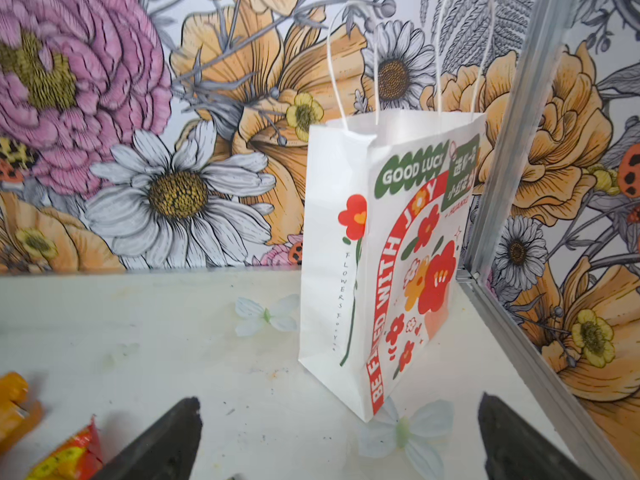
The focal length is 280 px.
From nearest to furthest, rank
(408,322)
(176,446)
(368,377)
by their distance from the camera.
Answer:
(176,446) → (368,377) → (408,322)

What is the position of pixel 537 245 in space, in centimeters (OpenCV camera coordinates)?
(34.8, 0.9, 42.9)

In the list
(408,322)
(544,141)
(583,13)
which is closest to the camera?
(408,322)

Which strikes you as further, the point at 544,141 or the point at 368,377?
the point at 544,141

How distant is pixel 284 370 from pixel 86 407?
220 millimetres

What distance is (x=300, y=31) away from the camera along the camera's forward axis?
0.415 metres

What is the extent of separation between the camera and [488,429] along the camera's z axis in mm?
83

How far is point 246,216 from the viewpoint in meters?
0.539

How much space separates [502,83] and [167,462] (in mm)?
571

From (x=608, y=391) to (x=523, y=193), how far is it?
28.4cm

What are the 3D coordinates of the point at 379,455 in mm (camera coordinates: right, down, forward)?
(63, 207, 282)

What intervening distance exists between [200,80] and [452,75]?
0.385m

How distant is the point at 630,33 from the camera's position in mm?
288

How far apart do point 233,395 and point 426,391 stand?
236 millimetres

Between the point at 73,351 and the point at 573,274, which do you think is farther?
the point at 73,351

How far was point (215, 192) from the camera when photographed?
0.517 m

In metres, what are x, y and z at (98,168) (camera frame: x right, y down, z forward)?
(-0.361, -0.109, 0.496)

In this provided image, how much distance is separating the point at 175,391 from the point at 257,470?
14.1cm

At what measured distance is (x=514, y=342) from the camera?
0.409m

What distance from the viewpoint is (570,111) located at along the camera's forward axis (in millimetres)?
367

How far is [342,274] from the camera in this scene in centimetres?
25.9

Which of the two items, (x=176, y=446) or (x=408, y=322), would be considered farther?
(x=408, y=322)

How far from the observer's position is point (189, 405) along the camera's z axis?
3.50 inches
